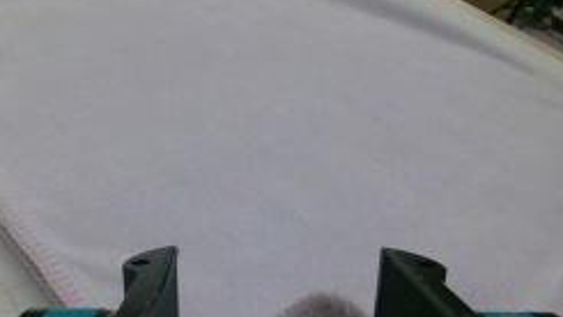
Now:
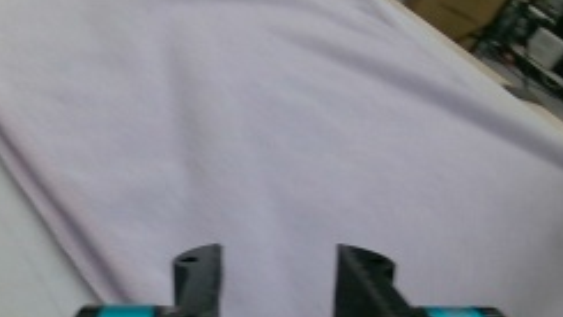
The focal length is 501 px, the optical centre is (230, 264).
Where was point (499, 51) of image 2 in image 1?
[535, 17]
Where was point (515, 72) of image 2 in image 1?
[559, 37]
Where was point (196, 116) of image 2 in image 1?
hidden
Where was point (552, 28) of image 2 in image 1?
out of view
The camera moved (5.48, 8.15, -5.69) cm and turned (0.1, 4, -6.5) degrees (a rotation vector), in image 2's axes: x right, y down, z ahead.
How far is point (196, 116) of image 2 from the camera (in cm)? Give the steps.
Match in image 1: hidden, so can't triangulate
Estimated depth ≈ 23.0 cm
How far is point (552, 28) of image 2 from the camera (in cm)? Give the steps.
Match in image 1: out of view, so can't triangulate
Estimated depth ≈ 278.6 cm
